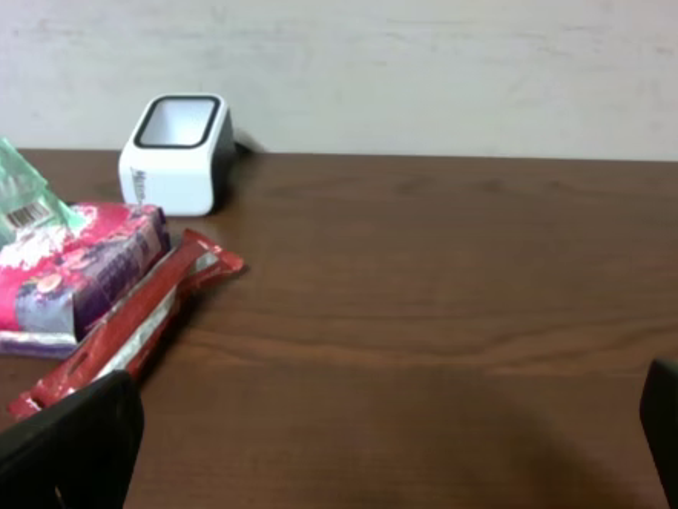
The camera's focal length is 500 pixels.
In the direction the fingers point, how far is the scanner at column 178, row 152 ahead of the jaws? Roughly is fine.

Roughly 37 cm.

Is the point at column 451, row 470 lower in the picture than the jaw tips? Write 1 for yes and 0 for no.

1.

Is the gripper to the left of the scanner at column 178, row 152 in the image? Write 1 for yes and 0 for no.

0

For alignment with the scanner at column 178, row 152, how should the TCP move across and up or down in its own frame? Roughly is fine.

Left by 19 cm, down by 5 cm.

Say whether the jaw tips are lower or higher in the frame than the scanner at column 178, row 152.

Lower.

